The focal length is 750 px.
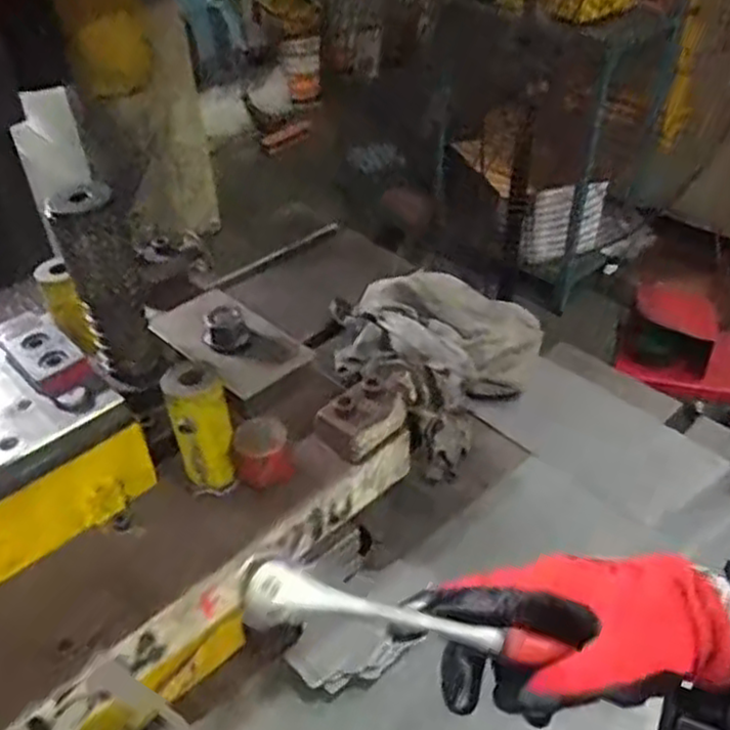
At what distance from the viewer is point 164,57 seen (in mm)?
928

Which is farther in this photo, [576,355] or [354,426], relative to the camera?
[576,355]

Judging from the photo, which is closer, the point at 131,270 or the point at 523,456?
the point at 131,270

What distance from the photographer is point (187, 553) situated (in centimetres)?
51.6

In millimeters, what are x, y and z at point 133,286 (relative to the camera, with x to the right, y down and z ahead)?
(-170, -58, 552)

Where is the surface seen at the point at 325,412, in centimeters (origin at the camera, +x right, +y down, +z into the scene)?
(-3.1, 3.7, 58.3)

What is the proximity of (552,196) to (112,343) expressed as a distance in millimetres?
2219

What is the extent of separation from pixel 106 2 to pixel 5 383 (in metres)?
0.297

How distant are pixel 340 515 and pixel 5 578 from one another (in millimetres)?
237

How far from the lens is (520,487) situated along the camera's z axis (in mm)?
750

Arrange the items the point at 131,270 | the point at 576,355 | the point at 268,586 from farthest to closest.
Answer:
1. the point at 576,355
2. the point at 131,270
3. the point at 268,586

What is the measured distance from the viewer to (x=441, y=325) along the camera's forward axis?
2.867ft

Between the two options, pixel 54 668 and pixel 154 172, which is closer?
pixel 54 668

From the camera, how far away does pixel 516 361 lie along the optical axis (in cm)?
83.4

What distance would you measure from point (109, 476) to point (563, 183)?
2.171 metres

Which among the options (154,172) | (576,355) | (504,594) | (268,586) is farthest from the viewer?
(154,172)

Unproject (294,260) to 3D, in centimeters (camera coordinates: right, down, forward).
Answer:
(-9.9, -14.6, 104.8)

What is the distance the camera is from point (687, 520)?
706mm

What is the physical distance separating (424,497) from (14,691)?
38.3 cm

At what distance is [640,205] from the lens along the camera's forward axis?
2.707 metres

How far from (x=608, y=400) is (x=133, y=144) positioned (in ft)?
2.218

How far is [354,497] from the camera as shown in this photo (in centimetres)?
59.3

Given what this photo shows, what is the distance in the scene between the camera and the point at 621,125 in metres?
2.141
